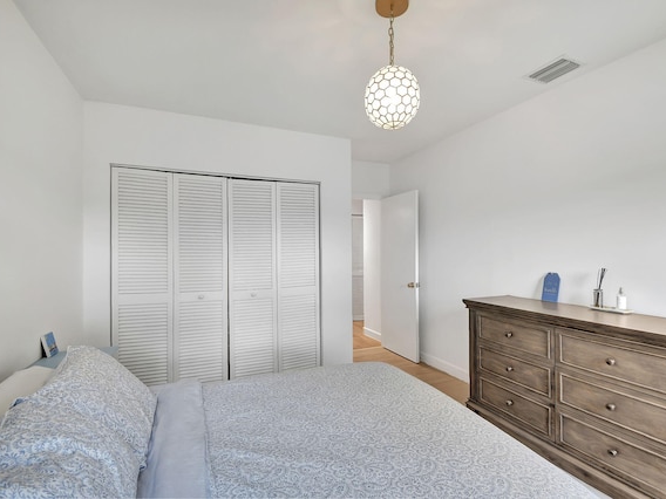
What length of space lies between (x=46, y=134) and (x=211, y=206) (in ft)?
4.09

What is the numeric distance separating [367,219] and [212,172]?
2770mm

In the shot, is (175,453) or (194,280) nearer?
(175,453)

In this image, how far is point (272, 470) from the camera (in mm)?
1050

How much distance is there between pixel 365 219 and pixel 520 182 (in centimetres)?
278

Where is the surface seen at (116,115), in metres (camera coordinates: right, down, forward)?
(-1.79, -1.11, 2.80)

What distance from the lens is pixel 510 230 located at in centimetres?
288

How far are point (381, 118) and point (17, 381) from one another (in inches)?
73.0

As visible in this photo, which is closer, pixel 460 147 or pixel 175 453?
pixel 175 453

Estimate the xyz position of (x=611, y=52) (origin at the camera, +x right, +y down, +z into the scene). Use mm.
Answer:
(1740, -1234, 2007)

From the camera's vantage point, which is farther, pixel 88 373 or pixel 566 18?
pixel 566 18

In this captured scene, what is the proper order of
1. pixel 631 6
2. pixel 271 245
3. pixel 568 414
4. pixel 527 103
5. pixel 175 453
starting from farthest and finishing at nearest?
pixel 271 245 → pixel 527 103 → pixel 568 414 → pixel 631 6 → pixel 175 453

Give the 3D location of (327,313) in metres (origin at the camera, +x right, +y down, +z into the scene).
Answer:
(-0.05, 0.67, 3.48)

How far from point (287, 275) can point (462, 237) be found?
185 cm

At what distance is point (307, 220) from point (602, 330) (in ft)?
8.33

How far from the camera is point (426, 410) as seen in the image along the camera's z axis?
142 cm

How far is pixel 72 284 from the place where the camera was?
2.45 m

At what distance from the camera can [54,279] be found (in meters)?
2.14

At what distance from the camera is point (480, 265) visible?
3.19 metres

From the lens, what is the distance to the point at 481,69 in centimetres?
220

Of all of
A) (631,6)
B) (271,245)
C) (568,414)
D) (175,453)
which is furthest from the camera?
(271,245)

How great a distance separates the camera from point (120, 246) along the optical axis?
2.81m

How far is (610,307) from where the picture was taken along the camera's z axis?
6.90 feet
